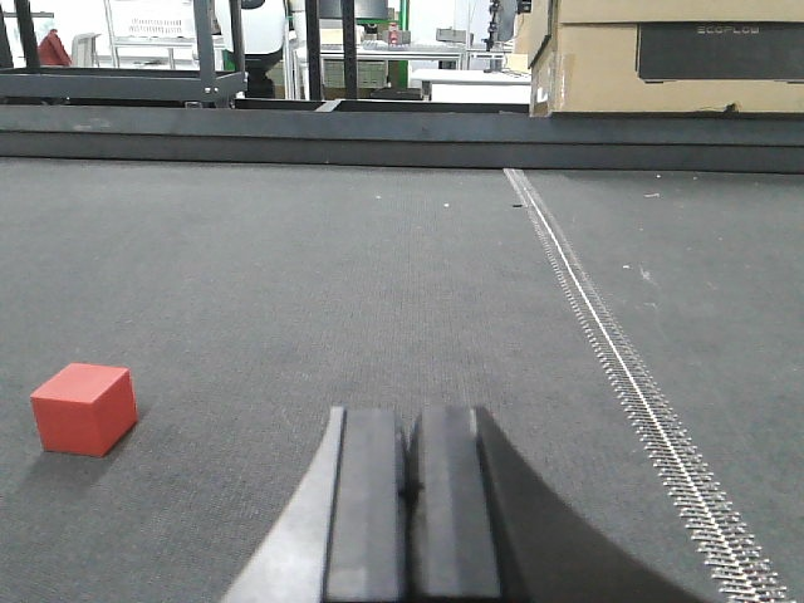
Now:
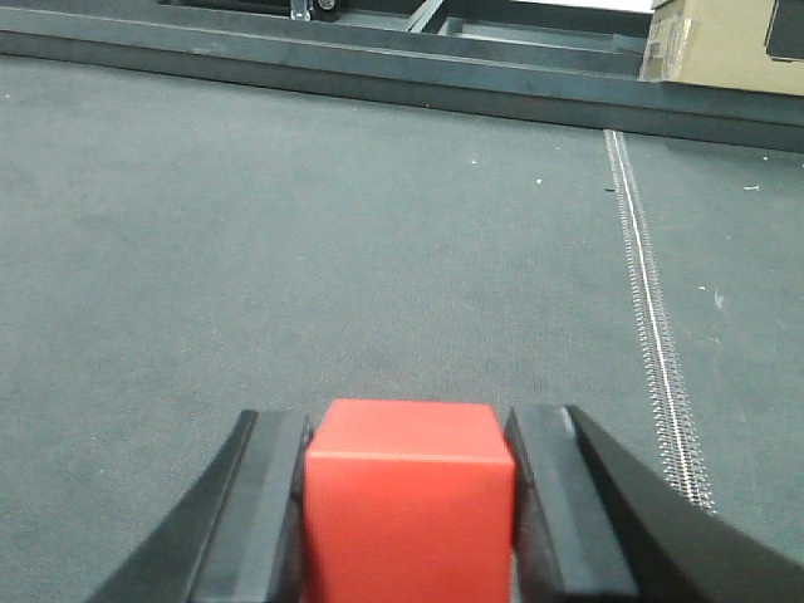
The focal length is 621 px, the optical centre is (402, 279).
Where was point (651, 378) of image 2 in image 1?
[593, 340]
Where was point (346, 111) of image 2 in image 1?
[242, 171]
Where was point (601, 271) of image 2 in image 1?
[521, 264]
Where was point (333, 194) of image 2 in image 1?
[228, 229]
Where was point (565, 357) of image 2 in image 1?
[498, 332]
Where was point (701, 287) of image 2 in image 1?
[625, 266]
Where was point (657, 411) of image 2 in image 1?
[607, 366]
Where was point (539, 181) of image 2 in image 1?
[447, 205]
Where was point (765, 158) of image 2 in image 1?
[658, 176]
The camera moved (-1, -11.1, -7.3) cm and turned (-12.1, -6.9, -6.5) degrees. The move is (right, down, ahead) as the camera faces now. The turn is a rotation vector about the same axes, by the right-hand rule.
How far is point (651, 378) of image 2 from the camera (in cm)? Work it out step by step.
Same point in image 1: (593, 340)
Lens distortion: small
Corrected for the turn = (593, 340) rotated by (12.1, 6.9, 6.5) degrees = (677, 235)
Disparity in y = 235 - 378 = -143 px
Pixels from centre = 235 - 279 = -44 px
Depth = (focal length * move down - pixels from centre * move ahead) / disparity = (621 * (-11.1) - (-44) * (-7.3)) / (-143) = (-6893.1 - 321.2) / (-143) = -7214.3 / (-143) = 50.4 cm
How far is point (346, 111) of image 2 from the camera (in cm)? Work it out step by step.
Same point in image 1: (242, 171)
Lens distortion: small
Corrected for the turn = (242, 171) rotated by (12.1, 6.9, 6.5) degrees = (334, 19)
Disparity in y = 19 - 111 = -92 px
Pixels from centre = 19 - 279 = -260 px
Depth = (focal length * move down - pixels from centre * move ahead) / disparity = (621 * (-11.1) - (-260) * (-7.3)) / (-92) = (-6893.1 - 1898) / (-92) = -8791.1 / (-92) = 95.6 cm
